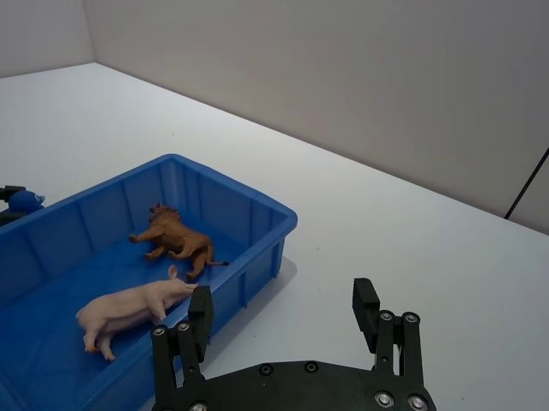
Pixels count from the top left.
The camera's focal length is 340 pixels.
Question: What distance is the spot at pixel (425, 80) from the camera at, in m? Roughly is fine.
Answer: 0.44m

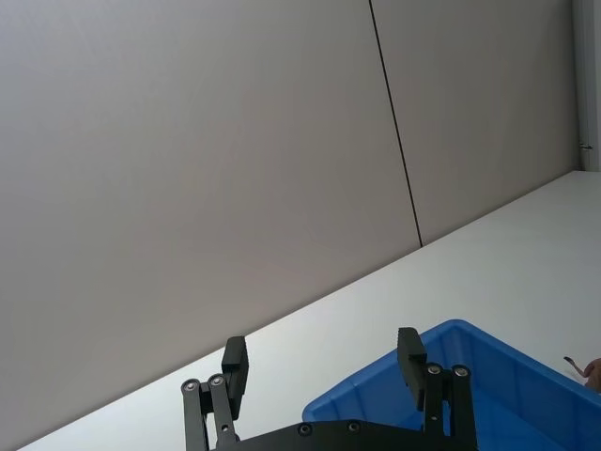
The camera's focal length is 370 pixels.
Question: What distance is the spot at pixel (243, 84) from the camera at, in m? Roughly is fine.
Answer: 0.51m

